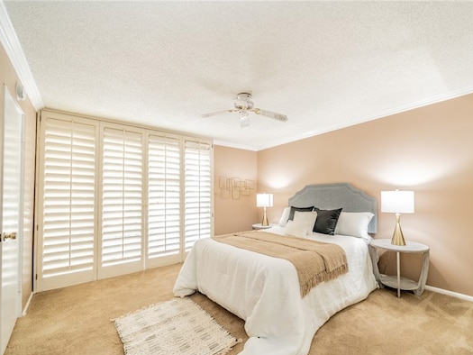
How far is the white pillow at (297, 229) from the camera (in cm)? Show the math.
Opposite edges: (285, 227), (308, 231)
Actual size ≈ 32.6 cm
Size in the image = sqrt((308 - 285)^2 + (231 - 227)^2) = 23 px
Focal length ≈ 220 px
Depth = focal length * actual size / size in the image = 220 * 32.6 / 23 = 311.8 cm
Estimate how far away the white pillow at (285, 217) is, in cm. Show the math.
Opposite edges: (289, 206), (281, 227)
Actual size ≈ 38.7 cm
Size in the image = sqrt((289 - 281)^2 + (227 - 206)^2) = 22 px
Depth = focal length * actual size / size in the image = 220 * 38.7 / 22 = 387.0 cm
